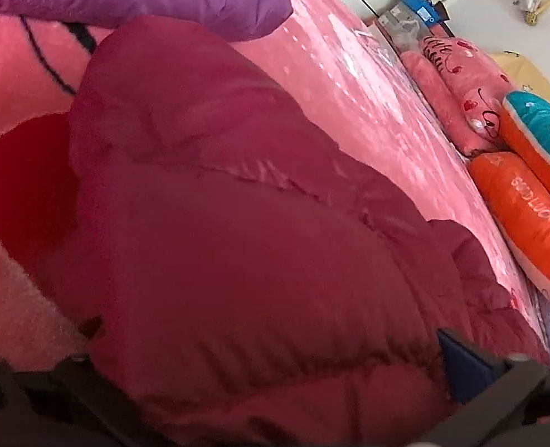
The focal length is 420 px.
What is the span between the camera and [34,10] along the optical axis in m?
0.155

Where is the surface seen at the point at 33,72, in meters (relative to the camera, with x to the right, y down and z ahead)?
(-0.102, -0.064, 0.145)

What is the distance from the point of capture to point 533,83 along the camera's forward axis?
1.582m

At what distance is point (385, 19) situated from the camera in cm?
217.7

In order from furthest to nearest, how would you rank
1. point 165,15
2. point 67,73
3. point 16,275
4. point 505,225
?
point 505,225 → point 165,15 → point 67,73 → point 16,275

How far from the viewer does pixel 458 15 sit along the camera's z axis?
216.8 centimetres

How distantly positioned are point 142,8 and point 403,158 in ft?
1.357

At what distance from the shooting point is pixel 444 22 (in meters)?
2.218

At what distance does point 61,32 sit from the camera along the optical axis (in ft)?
0.557

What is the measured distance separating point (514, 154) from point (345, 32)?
658 millimetres

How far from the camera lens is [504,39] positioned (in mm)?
1880

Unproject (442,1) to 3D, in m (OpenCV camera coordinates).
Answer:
(1.050, -1.443, 2.239)

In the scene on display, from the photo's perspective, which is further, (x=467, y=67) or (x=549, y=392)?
(x=467, y=67)

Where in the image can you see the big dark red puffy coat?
[250,235]

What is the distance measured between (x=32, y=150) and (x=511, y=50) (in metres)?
2.353

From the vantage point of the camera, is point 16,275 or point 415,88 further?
point 415,88

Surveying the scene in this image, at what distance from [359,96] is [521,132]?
0.750m

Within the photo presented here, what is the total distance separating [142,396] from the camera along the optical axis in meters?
0.072
